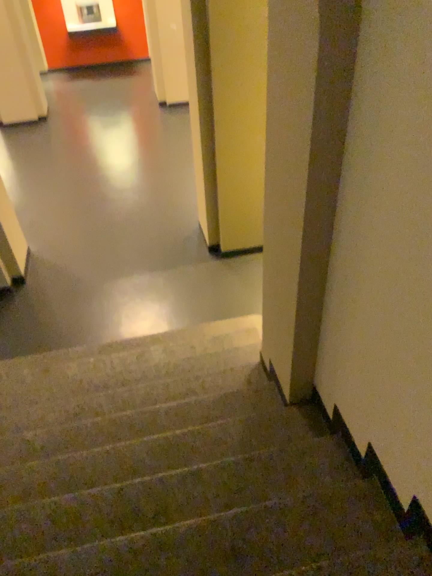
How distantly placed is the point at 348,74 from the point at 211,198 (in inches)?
122

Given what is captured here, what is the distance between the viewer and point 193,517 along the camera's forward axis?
191 cm

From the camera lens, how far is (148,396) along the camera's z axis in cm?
303

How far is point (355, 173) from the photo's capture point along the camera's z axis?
5.40 ft

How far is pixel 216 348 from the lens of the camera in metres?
3.63

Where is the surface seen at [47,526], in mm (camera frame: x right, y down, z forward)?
(-697, 1016, 1994)

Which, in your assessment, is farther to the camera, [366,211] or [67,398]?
[67,398]

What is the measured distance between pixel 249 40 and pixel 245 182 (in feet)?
4.14

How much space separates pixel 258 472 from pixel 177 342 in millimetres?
1888

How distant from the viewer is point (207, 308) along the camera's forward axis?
4.53 m

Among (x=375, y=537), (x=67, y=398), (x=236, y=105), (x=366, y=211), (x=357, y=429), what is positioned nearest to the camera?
(x=366, y=211)

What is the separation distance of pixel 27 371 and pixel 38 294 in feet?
4.11

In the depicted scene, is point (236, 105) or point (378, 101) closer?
point (378, 101)

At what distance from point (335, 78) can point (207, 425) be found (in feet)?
5.94

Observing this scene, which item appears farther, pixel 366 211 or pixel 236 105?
pixel 236 105

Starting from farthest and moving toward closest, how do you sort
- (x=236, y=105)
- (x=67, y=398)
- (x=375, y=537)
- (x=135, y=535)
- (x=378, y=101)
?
(x=236, y=105)
(x=67, y=398)
(x=135, y=535)
(x=375, y=537)
(x=378, y=101)

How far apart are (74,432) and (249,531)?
1.29m

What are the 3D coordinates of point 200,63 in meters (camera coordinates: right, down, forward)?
(-0.12, -1.80, 3.95)

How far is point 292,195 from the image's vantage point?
76.6 inches

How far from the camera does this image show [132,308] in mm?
4570

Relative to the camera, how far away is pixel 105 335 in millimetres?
4250

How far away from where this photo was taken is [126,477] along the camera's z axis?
2.24 m

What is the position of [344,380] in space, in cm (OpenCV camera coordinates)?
(57, 43, 210)
